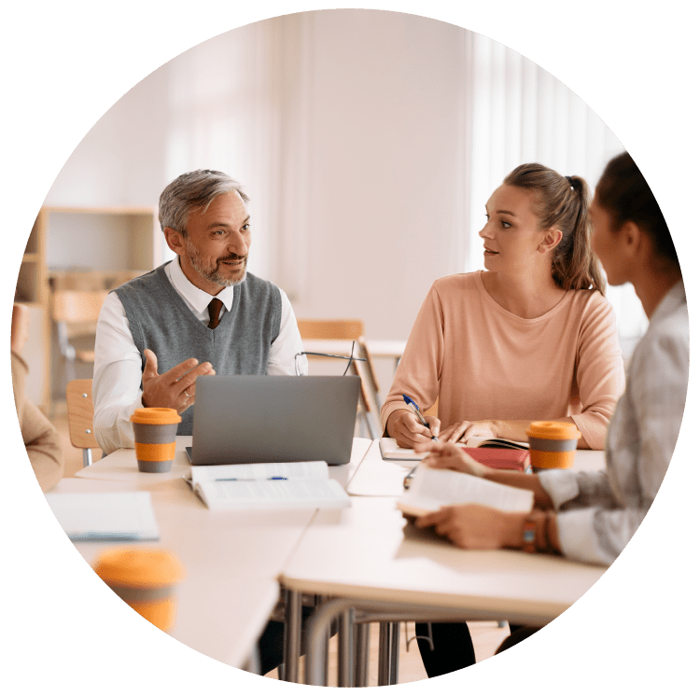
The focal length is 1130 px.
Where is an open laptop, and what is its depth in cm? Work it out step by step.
Location: (273, 420)
Edge pixels: (193, 424), (356, 414)
Apparent span = sqrt((356 - 193)^2 + (424 - 414)^2) = 163 px
Physical span ≈ 32.2 cm
Distance from the camera = focal length * physical span / apparent span = 1130 * 32.2 / 163 = 223.2 cm
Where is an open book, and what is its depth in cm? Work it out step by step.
Location: (267, 486)
Edge pixels: (185, 479), (342, 488)
Apparent span = sqrt((342 - 185)^2 + (488 - 479)^2) = 157 px
Physical span ≈ 29.7 cm
Distance from the camera = focal length * physical span / apparent span = 1130 * 29.7 / 157 = 213.8 cm
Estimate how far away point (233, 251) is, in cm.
231.2
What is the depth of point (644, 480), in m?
1.993
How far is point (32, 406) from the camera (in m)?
2.304
